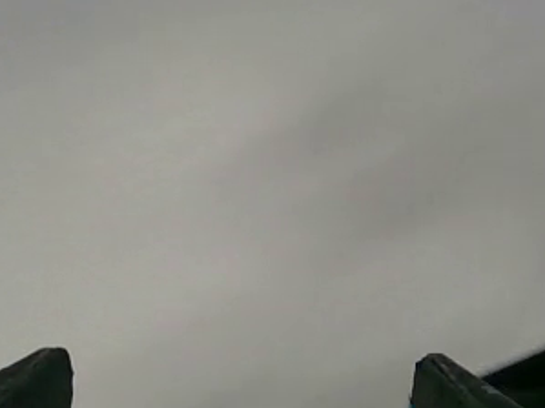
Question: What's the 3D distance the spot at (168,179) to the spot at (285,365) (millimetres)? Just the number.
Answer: 136

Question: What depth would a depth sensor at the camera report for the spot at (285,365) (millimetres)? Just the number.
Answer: 440

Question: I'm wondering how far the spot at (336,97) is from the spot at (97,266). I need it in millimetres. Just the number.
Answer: 188

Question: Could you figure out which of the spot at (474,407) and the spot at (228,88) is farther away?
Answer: spot at (228,88)

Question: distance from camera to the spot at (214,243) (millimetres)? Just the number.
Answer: 425

